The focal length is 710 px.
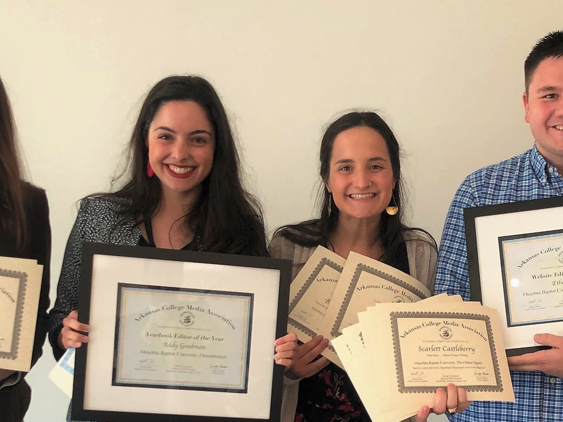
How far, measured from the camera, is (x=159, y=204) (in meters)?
2.36

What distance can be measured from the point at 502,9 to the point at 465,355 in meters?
1.69

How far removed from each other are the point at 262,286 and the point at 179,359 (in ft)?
1.00

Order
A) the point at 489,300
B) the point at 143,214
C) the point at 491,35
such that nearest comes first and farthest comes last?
1. the point at 489,300
2. the point at 143,214
3. the point at 491,35

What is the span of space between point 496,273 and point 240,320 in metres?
0.74

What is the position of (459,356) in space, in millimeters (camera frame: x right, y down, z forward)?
(478, 390, 1865)

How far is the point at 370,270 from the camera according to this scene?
2122 mm

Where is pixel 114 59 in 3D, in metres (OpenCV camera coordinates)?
(-0.71, -0.65, 3.17)

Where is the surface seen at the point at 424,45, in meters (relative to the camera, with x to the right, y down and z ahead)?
(0.61, -0.71, 2.98)

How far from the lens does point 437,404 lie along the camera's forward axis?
5.95ft

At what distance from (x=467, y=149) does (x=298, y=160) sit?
732mm

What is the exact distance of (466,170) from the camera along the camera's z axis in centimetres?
300

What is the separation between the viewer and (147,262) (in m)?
2.04

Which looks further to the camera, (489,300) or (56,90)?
(56,90)

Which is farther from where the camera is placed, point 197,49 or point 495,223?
point 197,49

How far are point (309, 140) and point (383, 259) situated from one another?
0.95m

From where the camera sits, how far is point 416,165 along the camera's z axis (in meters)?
3.03

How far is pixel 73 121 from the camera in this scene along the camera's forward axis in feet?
10.5

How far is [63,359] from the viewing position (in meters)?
2.16

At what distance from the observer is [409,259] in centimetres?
228

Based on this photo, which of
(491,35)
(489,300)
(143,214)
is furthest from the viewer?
(491,35)

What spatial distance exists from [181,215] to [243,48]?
1.04 meters
